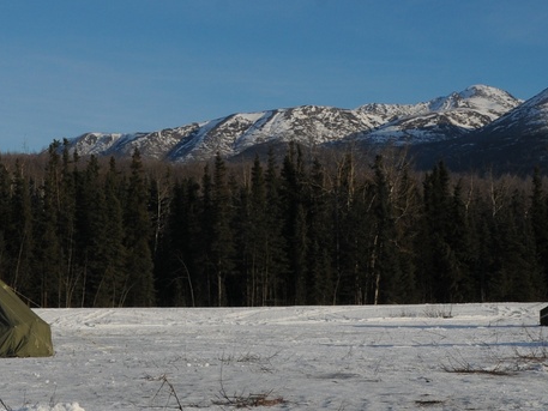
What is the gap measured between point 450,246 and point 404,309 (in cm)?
3604

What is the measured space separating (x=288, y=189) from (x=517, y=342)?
55.4 metres

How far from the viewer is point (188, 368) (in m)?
17.9

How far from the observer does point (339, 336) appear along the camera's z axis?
28097 mm

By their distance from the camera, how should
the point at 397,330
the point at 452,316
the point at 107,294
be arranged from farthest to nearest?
the point at 107,294, the point at 452,316, the point at 397,330

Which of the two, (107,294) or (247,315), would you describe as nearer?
(247,315)

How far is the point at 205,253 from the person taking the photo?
75.5m

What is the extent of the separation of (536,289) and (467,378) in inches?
2536

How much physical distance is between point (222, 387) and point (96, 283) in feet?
202

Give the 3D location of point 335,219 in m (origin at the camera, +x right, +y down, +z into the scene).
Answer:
(5.08, 1.20, 75.67)

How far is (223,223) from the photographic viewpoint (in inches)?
2899

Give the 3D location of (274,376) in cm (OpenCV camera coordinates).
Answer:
(1, 301, 1616)

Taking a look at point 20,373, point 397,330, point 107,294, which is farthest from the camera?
point 107,294

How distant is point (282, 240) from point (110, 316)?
38.4 metres

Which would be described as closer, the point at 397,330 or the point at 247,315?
the point at 397,330

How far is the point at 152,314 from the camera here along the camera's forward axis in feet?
130

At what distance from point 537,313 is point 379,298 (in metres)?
33.4

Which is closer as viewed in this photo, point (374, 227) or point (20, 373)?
point (20, 373)

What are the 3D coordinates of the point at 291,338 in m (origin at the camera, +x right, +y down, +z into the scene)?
(0.54, 3.94, 27.17)

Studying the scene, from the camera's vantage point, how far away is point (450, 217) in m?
78.0

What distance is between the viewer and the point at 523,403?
12.4 metres

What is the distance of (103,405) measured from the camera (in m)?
12.3

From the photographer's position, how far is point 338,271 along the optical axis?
73258 millimetres
